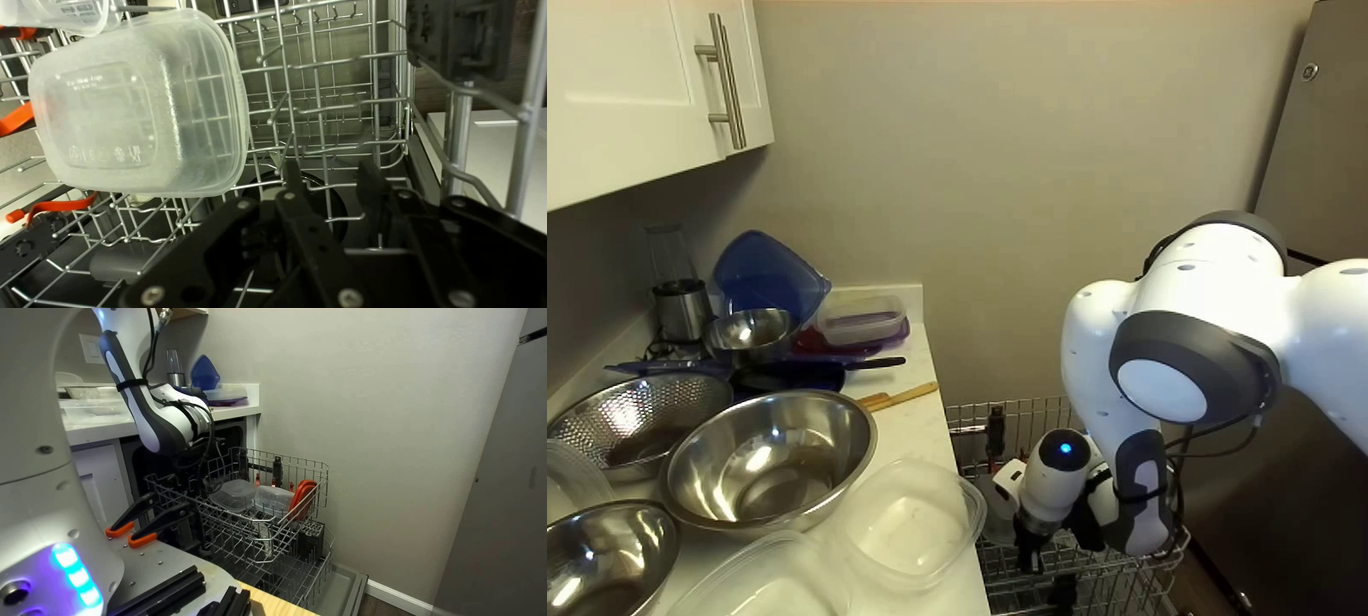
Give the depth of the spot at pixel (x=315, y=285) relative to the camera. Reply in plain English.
I'd say 0.073 metres.
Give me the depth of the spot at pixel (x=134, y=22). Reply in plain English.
Maybe 0.247 metres.
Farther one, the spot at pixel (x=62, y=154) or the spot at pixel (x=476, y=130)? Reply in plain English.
That would be the spot at pixel (x=476, y=130).
